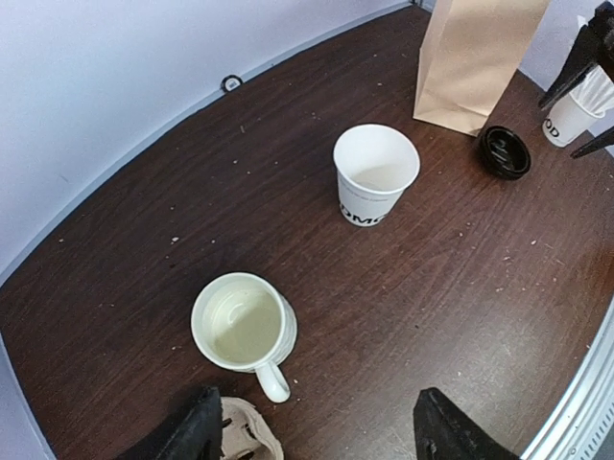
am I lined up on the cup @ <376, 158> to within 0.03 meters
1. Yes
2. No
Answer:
2.
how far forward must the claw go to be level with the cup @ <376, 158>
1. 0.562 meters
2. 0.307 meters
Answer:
2.
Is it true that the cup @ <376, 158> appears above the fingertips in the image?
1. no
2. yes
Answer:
2.
